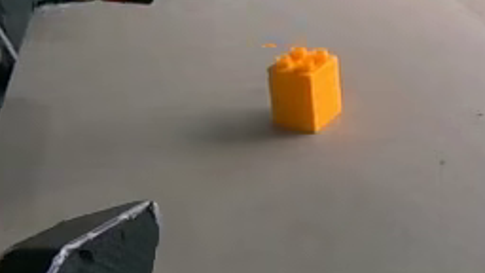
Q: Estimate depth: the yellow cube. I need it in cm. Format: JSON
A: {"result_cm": 43.2}
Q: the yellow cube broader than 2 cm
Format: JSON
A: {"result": true}
